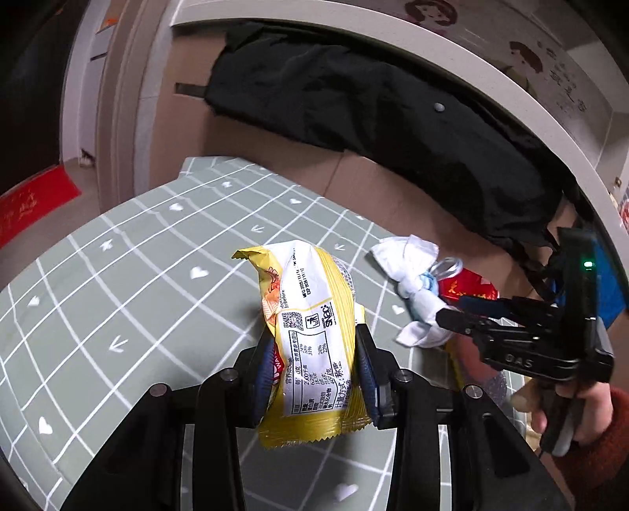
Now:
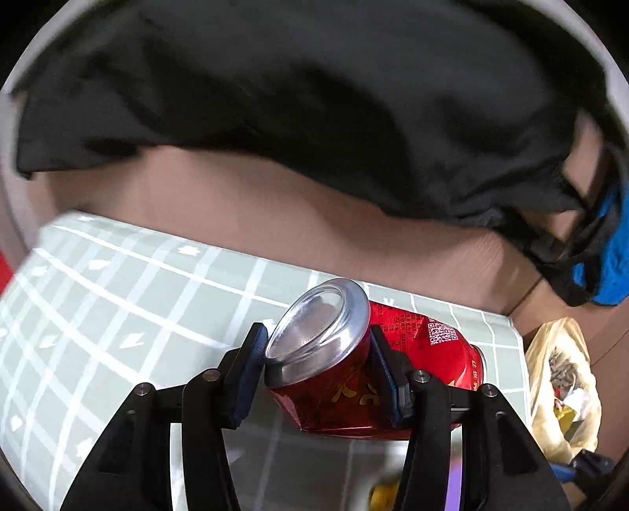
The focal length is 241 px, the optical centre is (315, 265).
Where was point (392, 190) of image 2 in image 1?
[471, 218]
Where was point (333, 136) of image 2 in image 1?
[457, 190]
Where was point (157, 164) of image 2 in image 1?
[354, 163]
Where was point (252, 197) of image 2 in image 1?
[405, 203]
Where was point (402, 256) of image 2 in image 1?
[463, 253]
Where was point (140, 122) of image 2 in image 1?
[358, 136]
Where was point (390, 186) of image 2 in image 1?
[471, 216]
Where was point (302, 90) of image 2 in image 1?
[455, 170]
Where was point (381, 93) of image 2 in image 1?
[480, 182]
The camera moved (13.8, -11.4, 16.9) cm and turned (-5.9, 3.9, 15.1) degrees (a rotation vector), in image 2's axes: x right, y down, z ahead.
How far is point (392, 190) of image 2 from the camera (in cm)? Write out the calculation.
Match in image 1: (471, 218)
Lens distortion: too large to triangulate
Depth ≈ 13.8 cm
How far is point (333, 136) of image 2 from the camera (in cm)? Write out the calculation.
Match in image 1: (457, 190)
Lens distortion: too large to triangulate
Depth ≈ 12.2 cm
